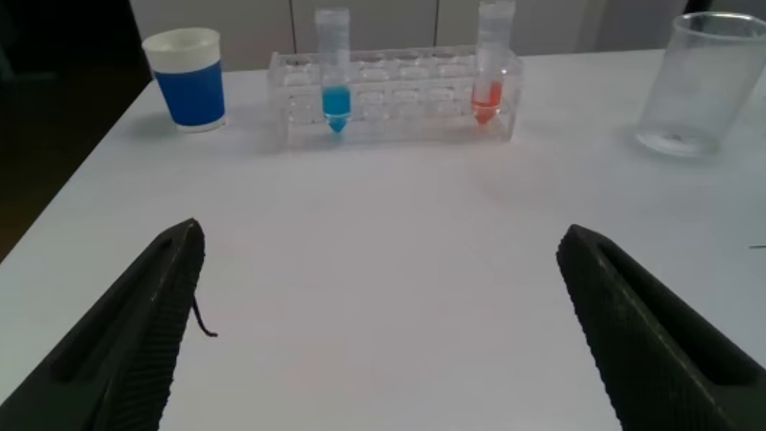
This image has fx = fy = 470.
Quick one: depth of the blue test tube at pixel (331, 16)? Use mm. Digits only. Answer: 414
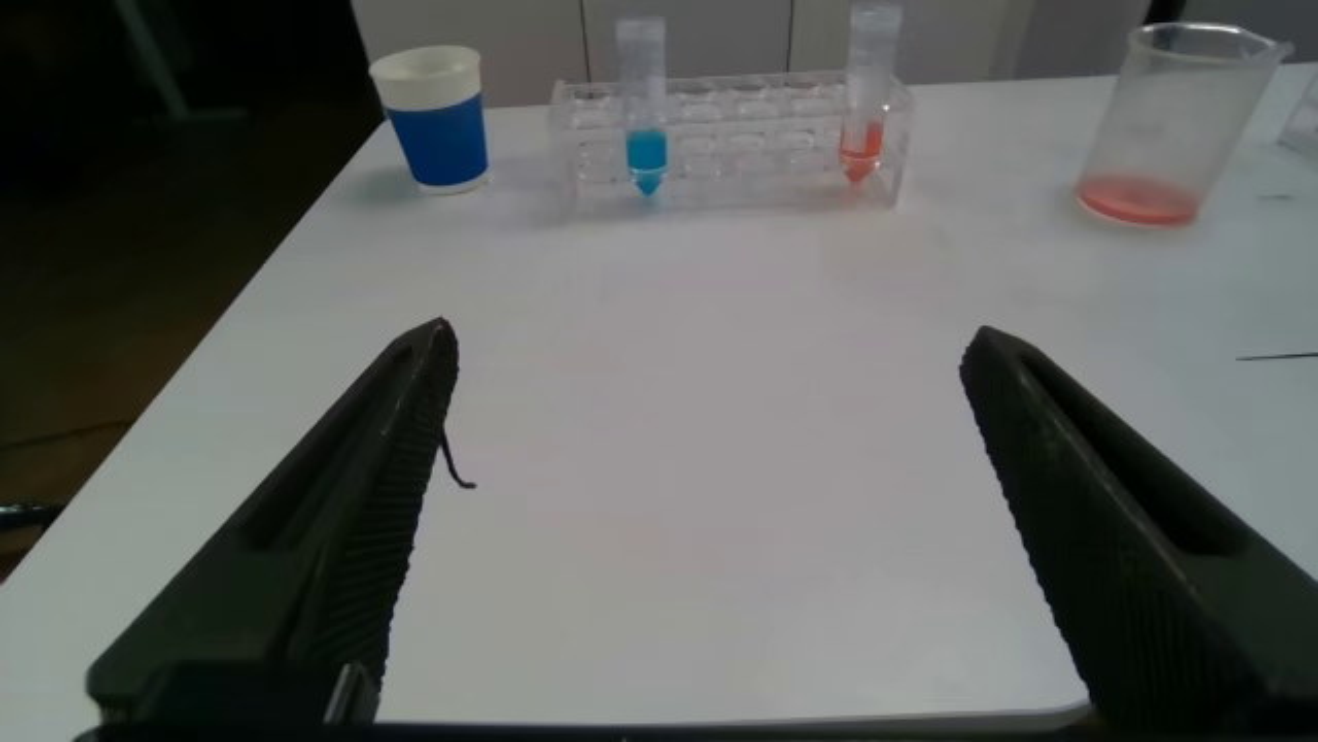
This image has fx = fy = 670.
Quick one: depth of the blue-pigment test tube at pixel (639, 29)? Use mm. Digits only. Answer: 414
